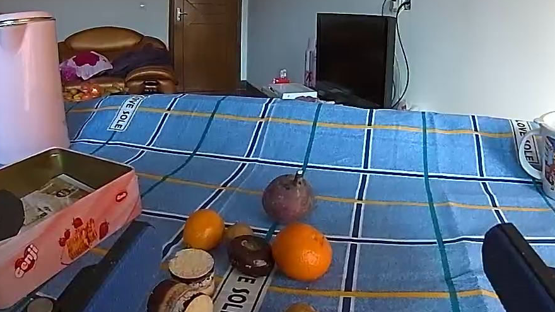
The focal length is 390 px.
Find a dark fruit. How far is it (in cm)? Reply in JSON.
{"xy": [286, 201], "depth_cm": 35.0}
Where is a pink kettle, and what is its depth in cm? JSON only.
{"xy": [27, 124], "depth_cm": 43.5}
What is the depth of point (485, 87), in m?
1.45
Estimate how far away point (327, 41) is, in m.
2.29
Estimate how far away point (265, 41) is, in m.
4.00
